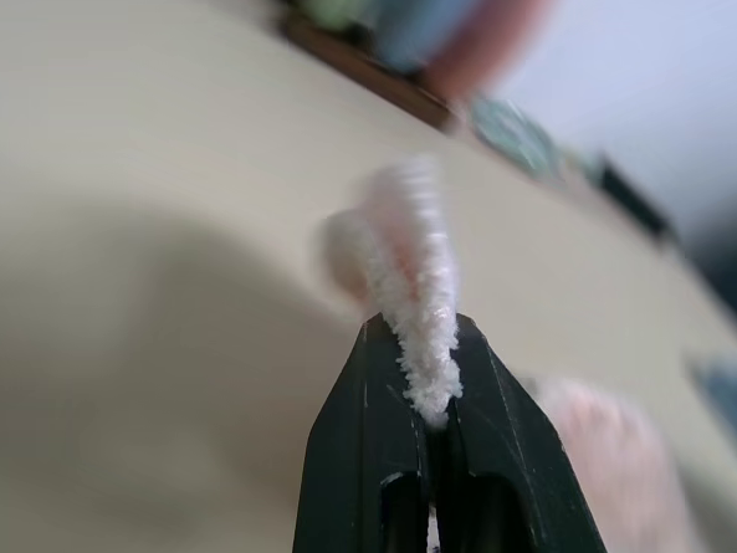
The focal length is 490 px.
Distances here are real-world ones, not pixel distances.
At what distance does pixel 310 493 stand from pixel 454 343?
29mm

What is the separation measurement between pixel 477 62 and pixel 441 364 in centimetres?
45.7

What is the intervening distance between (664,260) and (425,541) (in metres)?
0.806

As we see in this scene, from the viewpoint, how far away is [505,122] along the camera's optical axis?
0.644 m

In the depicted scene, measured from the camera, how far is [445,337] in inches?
2.82

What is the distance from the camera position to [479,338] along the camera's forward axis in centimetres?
7.3

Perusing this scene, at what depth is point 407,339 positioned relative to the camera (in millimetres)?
72

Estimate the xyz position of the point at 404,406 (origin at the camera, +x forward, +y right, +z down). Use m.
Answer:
(0.063, 0.005, 0.017)

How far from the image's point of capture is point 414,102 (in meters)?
0.511

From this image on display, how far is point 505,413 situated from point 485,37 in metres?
0.448

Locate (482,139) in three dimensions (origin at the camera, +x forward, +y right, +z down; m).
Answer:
(0.612, 0.143, -0.171)

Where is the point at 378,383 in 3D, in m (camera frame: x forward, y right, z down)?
(0.066, 0.001, 0.014)

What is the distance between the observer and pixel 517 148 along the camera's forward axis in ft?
2.057

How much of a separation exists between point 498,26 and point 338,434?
1.477 feet

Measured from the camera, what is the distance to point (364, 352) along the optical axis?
0.071 m

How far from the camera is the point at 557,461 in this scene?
0.198ft

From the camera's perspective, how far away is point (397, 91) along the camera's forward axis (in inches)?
19.66

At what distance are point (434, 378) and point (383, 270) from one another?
0.98 inches
